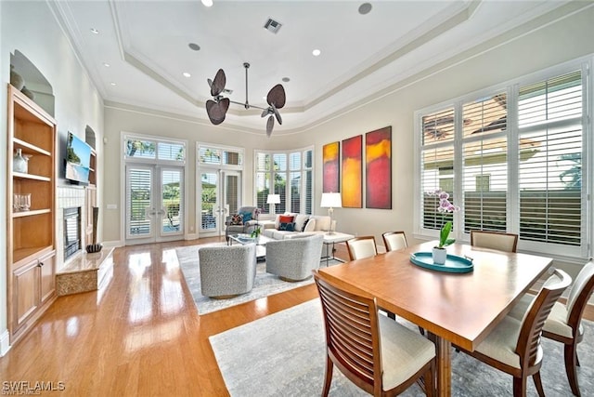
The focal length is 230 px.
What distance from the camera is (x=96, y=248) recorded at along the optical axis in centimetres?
397

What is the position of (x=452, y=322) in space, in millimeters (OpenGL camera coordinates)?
(726, -576, -1071)

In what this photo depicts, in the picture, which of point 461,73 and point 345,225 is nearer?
point 461,73

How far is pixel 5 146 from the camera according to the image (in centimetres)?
198

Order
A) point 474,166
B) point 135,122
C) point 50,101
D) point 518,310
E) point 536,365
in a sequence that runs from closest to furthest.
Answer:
point 536,365 → point 518,310 → point 50,101 → point 474,166 → point 135,122

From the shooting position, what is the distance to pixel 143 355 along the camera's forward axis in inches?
75.9

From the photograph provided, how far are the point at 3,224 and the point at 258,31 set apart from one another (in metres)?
3.84

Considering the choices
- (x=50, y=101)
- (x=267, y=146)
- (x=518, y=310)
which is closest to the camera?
(x=518, y=310)

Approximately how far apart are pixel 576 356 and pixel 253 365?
2525mm

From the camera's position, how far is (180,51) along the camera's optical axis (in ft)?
13.8

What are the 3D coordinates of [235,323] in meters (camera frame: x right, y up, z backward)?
(-0.66, -1.33, -2.45)

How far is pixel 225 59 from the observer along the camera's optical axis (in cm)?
441

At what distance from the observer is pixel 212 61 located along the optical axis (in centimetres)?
450

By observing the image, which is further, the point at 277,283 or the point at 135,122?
the point at 135,122

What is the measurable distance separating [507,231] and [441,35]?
3.09 meters

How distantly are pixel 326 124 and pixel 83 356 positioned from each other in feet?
21.5

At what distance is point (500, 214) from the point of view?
3436mm

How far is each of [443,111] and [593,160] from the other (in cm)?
201

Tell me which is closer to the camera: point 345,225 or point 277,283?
point 277,283

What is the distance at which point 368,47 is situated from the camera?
4070 millimetres

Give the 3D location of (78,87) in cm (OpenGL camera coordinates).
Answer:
(-369, 186, -387)

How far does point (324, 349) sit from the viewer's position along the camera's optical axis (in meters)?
2.02

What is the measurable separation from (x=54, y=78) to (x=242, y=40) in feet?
8.68
